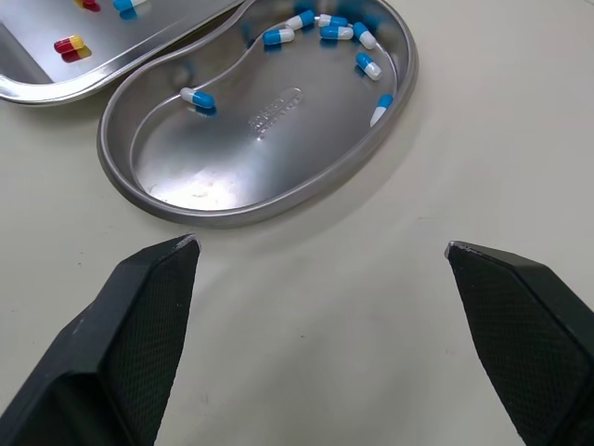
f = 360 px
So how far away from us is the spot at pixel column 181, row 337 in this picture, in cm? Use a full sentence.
The spot at pixel column 181, row 337 appears at a camera distance of 8.5 cm.
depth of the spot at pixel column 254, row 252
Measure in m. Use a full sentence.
In camera coordinates, the spot at pixel column 254, row 252 has a depth of 0.173 m.
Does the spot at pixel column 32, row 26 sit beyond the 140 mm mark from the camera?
Yep
